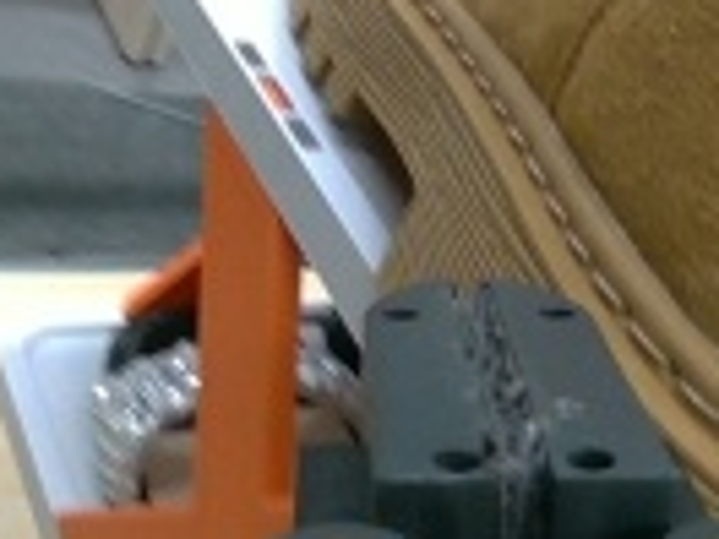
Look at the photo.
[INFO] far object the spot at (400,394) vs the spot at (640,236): The spot at (640,236).
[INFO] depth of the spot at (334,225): 21.0 cm.
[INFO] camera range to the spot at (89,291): 42.6 cm.
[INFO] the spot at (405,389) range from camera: 9.1 cm.
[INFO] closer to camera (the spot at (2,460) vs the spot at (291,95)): The spot at (291,95).
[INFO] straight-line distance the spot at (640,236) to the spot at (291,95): 8.9 cm.
